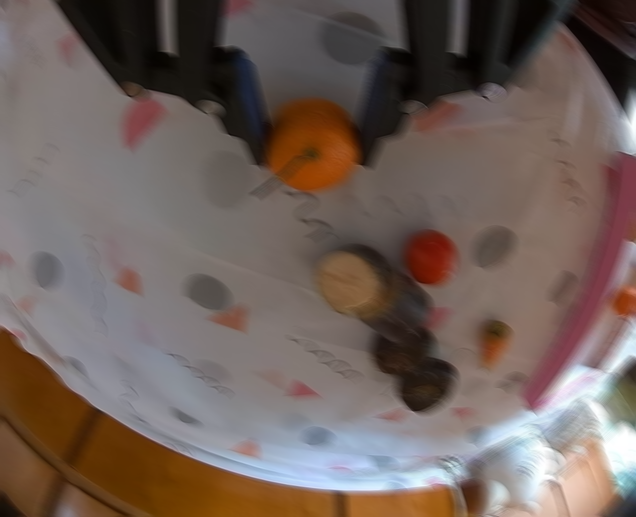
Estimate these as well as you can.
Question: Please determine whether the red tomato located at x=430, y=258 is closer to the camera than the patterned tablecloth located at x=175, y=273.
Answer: Yes

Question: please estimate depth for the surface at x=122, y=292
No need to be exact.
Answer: ~17 centimeters

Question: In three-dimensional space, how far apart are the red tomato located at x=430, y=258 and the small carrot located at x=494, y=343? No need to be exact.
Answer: ~11 centimeters

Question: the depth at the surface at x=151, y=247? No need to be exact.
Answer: ~15 centimeters

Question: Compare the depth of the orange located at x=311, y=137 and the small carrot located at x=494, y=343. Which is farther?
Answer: The small carrot

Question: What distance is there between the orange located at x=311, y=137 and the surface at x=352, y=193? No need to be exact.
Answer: ~5 centimeters

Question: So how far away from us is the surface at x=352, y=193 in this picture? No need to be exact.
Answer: ~14 centimeters

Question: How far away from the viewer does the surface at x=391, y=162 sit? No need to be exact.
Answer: ~13 centimeters

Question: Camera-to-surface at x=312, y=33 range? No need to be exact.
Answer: ~10 centimeters

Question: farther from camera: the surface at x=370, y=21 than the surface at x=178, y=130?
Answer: No

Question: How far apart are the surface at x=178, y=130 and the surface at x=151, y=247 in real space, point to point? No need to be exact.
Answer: ~8 centimeters

